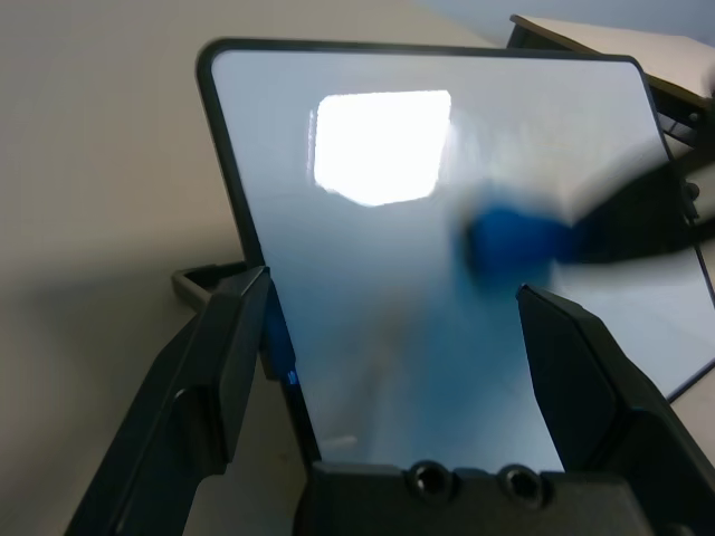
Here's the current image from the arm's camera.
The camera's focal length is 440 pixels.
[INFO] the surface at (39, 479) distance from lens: 4.7 inches
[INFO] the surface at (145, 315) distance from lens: 6.3 inches
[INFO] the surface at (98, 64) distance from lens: 11.0 inches
